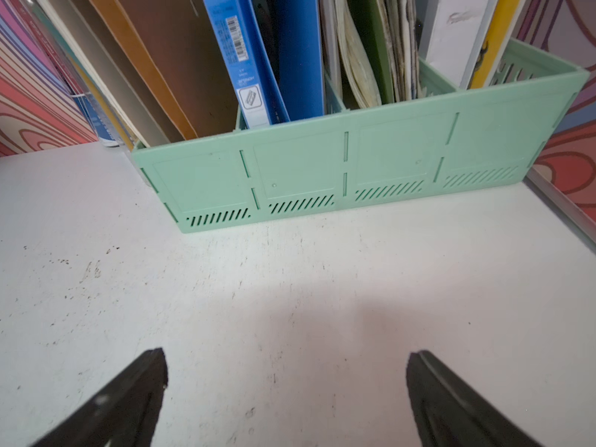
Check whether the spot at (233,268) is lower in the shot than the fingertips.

no

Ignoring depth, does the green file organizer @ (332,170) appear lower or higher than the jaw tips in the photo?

higher

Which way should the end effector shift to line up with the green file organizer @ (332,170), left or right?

right

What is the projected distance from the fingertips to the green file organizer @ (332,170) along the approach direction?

roughly 14.3 cm

